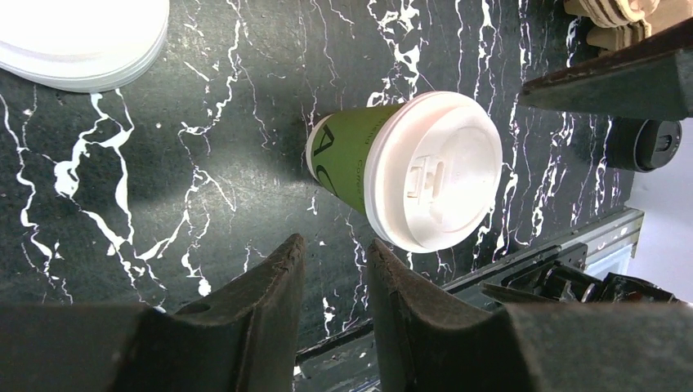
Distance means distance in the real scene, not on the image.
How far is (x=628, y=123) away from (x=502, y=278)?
29.4cm

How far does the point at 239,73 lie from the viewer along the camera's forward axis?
0.233 meters

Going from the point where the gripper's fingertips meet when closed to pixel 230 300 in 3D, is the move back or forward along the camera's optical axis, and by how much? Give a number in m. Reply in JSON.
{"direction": "back", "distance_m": 0.070}

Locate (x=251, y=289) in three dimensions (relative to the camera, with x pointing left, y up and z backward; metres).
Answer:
(0.022, -0.022, -0.088)

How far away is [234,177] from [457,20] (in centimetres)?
24.1

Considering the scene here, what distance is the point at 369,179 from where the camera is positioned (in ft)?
0.579

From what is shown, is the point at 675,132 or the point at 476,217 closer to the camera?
the point at 476,217

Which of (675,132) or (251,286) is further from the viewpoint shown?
(675,132)

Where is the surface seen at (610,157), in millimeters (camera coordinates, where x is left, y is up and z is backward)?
(-403, 63, -521)

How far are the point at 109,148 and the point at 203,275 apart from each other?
0.342 feet

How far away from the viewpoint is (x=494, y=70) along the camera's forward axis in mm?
355

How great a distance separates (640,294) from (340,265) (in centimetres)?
35.6

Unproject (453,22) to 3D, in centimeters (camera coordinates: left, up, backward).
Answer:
(-10.1, 15.8, -31.4)

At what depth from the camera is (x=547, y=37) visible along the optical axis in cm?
38.6

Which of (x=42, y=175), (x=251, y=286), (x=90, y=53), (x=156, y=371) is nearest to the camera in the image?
(x=156, y=371)

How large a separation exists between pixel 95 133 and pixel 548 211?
0.509 meters

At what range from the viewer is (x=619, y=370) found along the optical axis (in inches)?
1.17

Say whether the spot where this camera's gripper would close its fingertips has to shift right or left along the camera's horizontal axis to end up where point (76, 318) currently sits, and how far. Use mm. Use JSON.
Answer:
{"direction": "left", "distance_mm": 22}

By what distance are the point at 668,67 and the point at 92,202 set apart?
27.7cm

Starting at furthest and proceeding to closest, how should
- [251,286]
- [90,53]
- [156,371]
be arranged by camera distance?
1. [90,53]
2. [251,286]
3. [156,371]

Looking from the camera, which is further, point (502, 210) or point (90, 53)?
point (502, 210)

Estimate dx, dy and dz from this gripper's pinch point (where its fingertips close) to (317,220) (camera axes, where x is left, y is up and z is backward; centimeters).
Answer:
(1.6, 0.1, -14.2)

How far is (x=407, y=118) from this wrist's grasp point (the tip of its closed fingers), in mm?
70

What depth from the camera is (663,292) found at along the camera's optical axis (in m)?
0.386

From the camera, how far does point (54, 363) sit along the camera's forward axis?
30 mm

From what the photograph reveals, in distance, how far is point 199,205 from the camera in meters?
0.240

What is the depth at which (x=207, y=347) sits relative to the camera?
47mm
